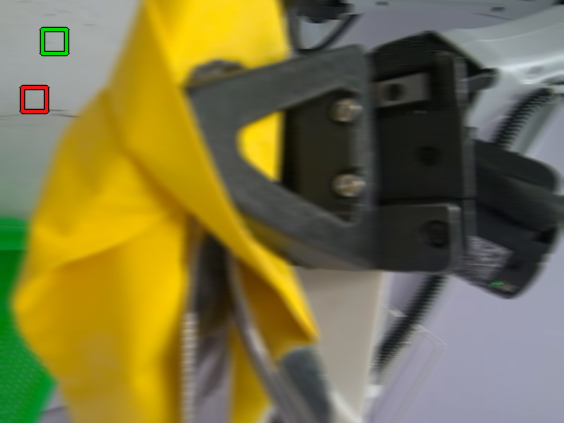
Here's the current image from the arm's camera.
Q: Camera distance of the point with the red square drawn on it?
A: Roughly 0.279 m
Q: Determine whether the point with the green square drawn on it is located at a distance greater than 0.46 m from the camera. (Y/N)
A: N
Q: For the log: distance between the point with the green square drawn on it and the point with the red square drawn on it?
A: Roughly 0.057 m
